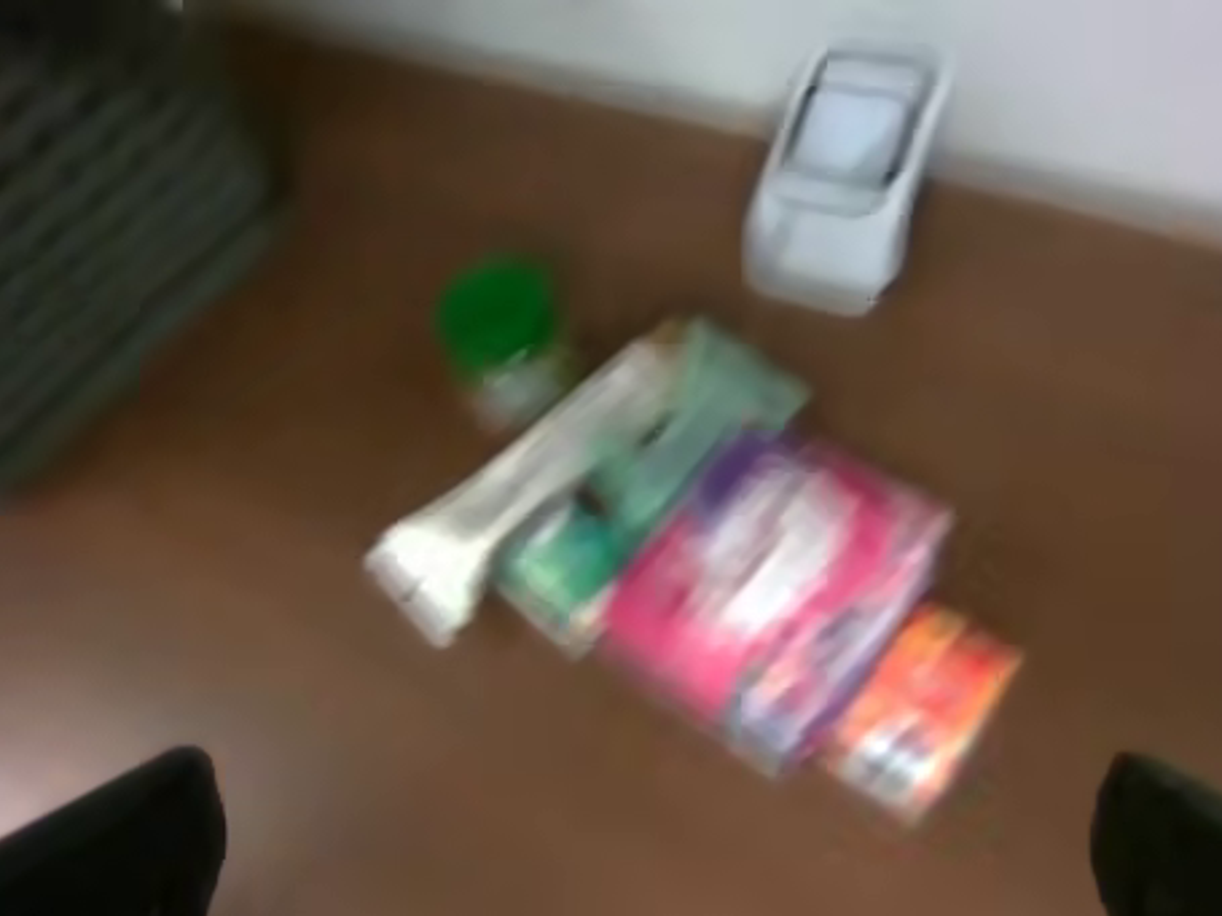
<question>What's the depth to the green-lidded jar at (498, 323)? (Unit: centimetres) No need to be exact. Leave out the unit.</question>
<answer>50</answer>
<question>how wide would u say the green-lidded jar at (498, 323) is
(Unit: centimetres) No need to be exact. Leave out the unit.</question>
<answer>7</answer>
